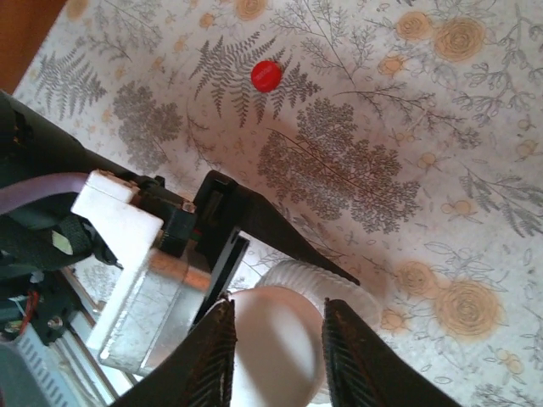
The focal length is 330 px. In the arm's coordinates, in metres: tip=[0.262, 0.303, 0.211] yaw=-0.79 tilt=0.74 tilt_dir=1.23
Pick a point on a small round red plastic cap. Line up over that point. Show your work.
Small round red plastic cap: at (266, 72)
Where the gripper would land: (296, 310)
Error right in the picture ≈ -0.079 m
Error up in the picture ≈ 0.205 m
Picture right, in the arm's axes = (cos(yaw), sin(yaw)) = (cos(-0.79), sin(-0.79)) = (0.704, -0.710)
Picture up, in the arm's axes = (-sin(yaw), cos(yaw)) = (0.710, 0.704)
Move = error right · picture right + error up · picture up = -0.079 · (0.704, -0.710) + 0.205 · (0.710, 0.704) = (0.090, 0.200) m
New position = tip + move = (0.262, 0.303) + (0.090, 0.200) = (0.352, 0.503) m
Distance to move = √(0.090² + 0.200²) = 0.219 m
Lined up before the move (within 0.02 m)? 0.219 ≥ 0.02, so no
